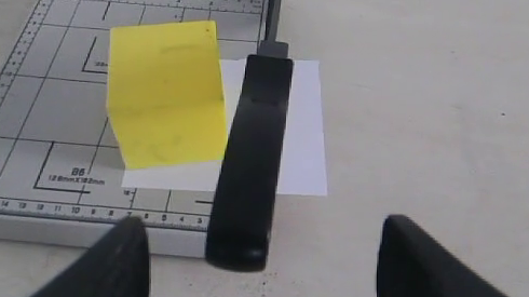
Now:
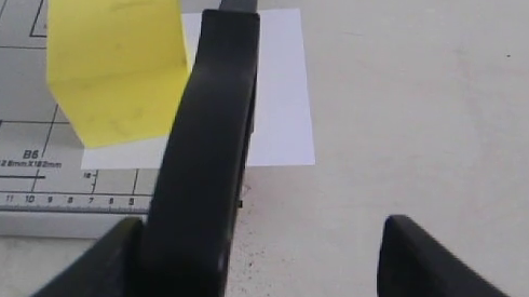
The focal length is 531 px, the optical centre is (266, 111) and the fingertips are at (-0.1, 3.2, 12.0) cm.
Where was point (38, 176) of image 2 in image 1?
[83, 191]
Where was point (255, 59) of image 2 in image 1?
[288, 96]
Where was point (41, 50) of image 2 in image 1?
[91, 83]
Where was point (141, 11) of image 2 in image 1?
[188, 54]
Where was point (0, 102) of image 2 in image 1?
[54, 125]
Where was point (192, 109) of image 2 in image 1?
[241, 129]
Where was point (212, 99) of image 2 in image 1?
[256, 122]
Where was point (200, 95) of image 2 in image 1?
[246, 119]
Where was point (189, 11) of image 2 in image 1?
[225, 57]
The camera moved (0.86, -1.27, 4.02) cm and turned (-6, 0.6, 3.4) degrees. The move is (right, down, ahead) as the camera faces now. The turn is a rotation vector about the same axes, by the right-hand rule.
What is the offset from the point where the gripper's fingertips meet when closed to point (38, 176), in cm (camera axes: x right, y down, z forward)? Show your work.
Match in image 1: (83, 191)
Lens distortion: small
With the camera's turn undone = (83, 191) rotated by (6, -0.6, -3.4) degrees = (82, 146)
Disparity in x = 82 - 38 = 44 px
Pixels from centre = 82 - 266 = -184 px
Depth = (focal length × move right - pixels from centre × move ahead) / disparity = (531 × 0.86 - (-184) × 4.02) / 44 = (456.66 - (-739.68)) / 44 = 1196.34 / 44 = 27.2 cm
Right of the camera = (x - centre x) × depth / focal length = (38 - 266) × 27.2 / 531 = -11.7 cm
Down from the camera = (y - centre y) × depth / focal length = (176 - 111) × 27.2 / 531 = 3.3 cm
Offset = (right, down, depth) - fingertips = (-11.7, 3.3, 27.2) - (-0.1, 3.2, 12.0) = (-11.6, 0.1, 15.2) cm
Between the fingers? no
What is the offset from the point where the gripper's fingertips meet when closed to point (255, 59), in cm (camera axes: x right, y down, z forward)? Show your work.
Match in image 1: (288, 96)
Lens distortion: small
With the camera's turn undone = (288, 96) rotated by (6, -0.6, -3.4) degrees = (280, 39)
Disparity in x = 280 - 255 = 25 px
Pixels from centre = 280 - 266 = 14 px
Depth = (focal length × move right - pixels from centre × move ahead) / disparity = (531 × 0.86 - 14 × 4.02) / 25 = (456.66 - 56.28) / 25 = 400.38 / 25 = 16.0 cm
Right of the camera = (x - centre x) × depth / focal length = (255 - 266) × 16.0 / 531 = -0.3 cm
Down from the camera = (y - centre y) × depth / focal length = (59 - 111) × 16.0 / 531 = -1.6 cm
Offset = (right, down, depth) - fingertips = (-0.3, -1.6, 16.0) - (-0.1, 3.2, 12.0) = (-0.2, -4.8, 4.0) cm
Between the fingers? no
